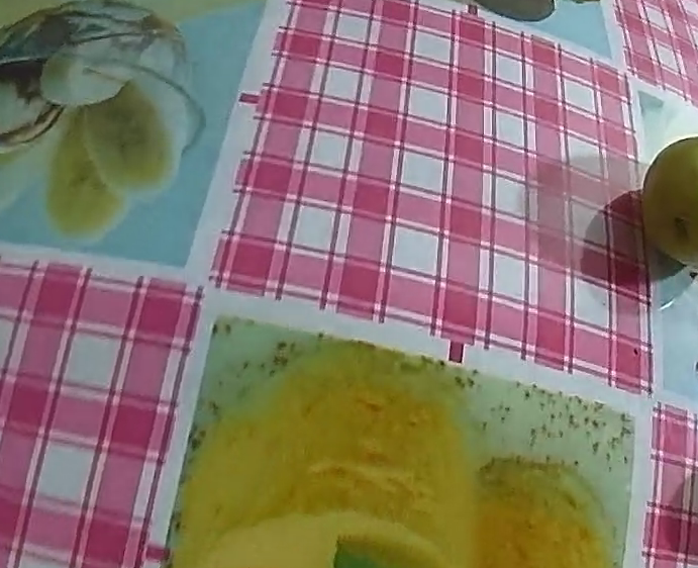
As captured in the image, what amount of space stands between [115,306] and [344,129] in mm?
80

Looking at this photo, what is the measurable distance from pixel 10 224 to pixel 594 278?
159 millimetres

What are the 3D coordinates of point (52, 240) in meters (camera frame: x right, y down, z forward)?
(-0.073, -0.014, 0.144)

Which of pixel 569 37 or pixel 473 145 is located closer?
pixel 473 145

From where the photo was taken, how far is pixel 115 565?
0.380 feet

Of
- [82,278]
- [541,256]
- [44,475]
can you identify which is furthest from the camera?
[541,256]

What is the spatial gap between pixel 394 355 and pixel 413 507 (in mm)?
36

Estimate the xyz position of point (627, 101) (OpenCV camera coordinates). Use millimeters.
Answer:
(101, -71, 205)

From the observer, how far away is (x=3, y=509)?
4.55 inches

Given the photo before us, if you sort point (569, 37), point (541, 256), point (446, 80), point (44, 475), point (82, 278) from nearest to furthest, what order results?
point (44, 475), point (82, 278), point (541, 256), point (446, 80), point (569, 37)

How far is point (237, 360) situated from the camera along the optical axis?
0.458 ft

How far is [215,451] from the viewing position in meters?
0.13

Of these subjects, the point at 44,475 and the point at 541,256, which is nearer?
the point at 44,475

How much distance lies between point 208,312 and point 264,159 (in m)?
0.05

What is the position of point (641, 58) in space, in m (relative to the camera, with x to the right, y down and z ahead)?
(0.117, -0.096, 0.218)

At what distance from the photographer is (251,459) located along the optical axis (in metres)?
0.13

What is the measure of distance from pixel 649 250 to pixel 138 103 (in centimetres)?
15.6

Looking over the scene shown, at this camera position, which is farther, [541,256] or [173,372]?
[541,256]

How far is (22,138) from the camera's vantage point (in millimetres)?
156

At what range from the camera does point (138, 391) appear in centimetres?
13.3

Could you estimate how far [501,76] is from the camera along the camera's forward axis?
19.5cm

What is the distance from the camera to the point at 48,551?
11.4 centimetres

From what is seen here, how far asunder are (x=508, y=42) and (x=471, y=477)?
0.484 ft
